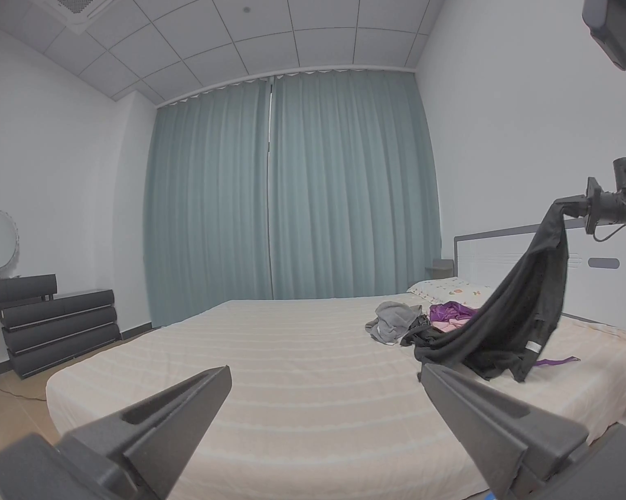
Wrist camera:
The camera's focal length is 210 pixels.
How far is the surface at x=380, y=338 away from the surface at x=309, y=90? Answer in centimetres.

252.4 centimetres

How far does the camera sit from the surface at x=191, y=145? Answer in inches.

85.1 inches

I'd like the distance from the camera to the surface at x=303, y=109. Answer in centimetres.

205.5 centimetres

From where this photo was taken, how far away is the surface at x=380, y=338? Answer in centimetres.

71.9 centimetres

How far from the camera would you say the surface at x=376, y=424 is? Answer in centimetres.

31.9 centimetres

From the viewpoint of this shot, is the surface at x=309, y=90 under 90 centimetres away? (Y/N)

N

